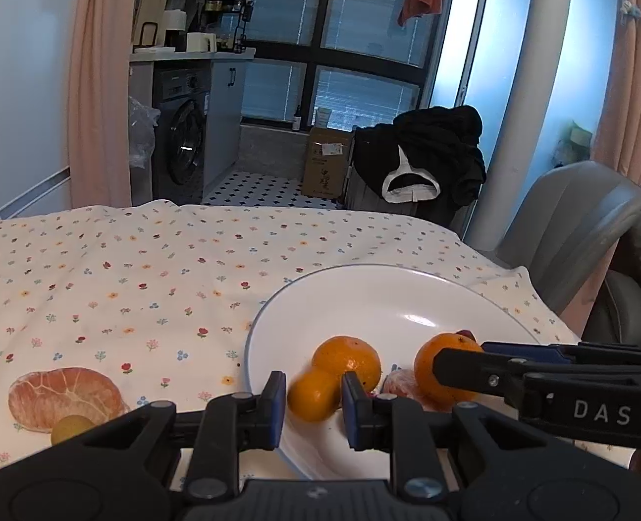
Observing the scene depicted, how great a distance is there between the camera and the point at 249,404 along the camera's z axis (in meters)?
0.10

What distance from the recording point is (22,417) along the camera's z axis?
140 millimetres

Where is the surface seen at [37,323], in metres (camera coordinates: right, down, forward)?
(-0.202, 0.040, 0.203)

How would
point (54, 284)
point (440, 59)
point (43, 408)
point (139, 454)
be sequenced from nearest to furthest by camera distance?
point (139, 454) < point (43, 408) < point (54, 284) < point (440, 59)

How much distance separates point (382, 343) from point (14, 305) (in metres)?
0.29

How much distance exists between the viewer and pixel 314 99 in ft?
8.30

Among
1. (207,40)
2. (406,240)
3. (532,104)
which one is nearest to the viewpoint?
(406,240)

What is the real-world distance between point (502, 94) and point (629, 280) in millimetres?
830

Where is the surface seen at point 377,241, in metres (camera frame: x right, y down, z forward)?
(0.063, -0.022, 0.410)

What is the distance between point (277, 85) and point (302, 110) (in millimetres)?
274

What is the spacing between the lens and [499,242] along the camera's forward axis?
117.0 centimetres

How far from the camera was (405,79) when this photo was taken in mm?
2344

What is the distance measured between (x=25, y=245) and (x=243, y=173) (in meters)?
2.46

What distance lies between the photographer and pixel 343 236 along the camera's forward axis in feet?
1.34

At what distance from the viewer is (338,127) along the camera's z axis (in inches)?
103.67

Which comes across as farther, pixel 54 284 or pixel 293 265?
pixel 293 265

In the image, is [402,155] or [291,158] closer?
[402,155]

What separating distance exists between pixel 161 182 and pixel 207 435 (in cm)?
164.6

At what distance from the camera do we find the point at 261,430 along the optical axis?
3.77 inches

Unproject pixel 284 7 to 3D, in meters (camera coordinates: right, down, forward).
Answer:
(-0.250, -1.853, 2.214)

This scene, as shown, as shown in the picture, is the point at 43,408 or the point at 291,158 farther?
the point at 291,158

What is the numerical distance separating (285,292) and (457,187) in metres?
0.97

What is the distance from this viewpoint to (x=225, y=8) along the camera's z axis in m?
2.09
